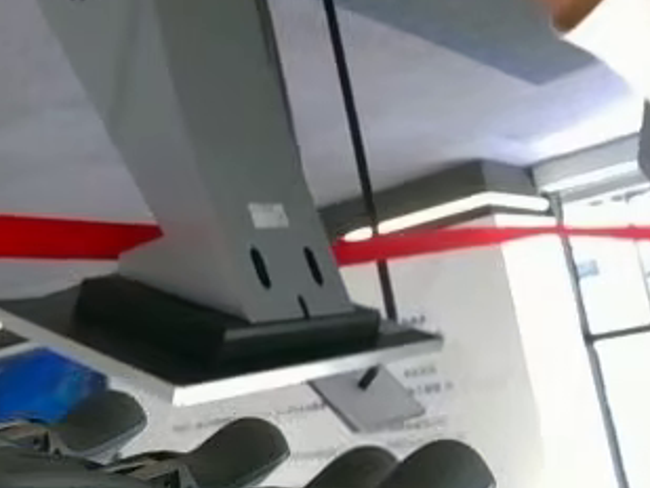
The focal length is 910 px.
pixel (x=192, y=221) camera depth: 102 centimeters
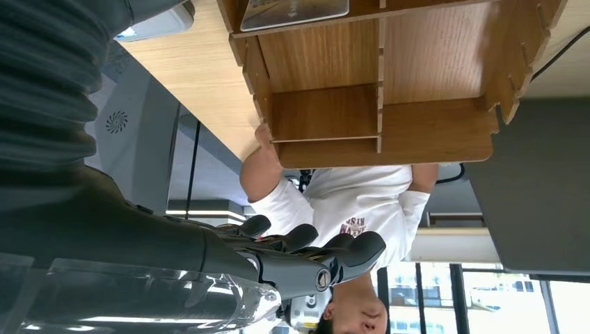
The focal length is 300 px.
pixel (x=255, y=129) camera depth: 53 centimeters
